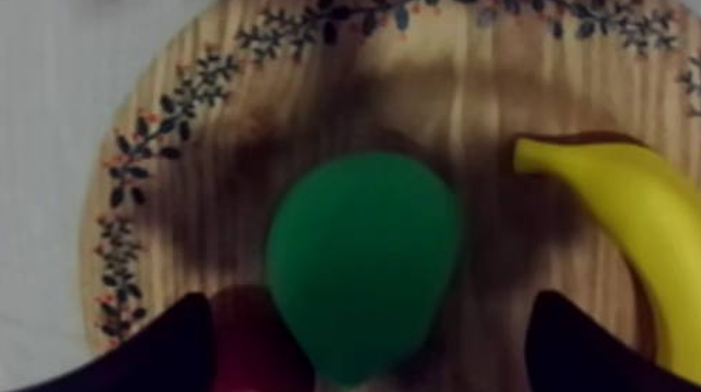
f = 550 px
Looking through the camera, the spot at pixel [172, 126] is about 19 centimeters away.
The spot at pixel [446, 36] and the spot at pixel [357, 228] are 7 centimeters apart.
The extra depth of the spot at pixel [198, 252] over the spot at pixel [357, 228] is 6 centimeters.
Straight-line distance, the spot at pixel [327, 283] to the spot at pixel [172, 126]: 9 centimeters.
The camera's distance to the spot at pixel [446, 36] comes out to 18 centimeters.
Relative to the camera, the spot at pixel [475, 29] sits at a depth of 17 centimeters.
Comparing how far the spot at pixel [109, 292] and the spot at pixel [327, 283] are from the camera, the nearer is the spot at pixel [327, 283].
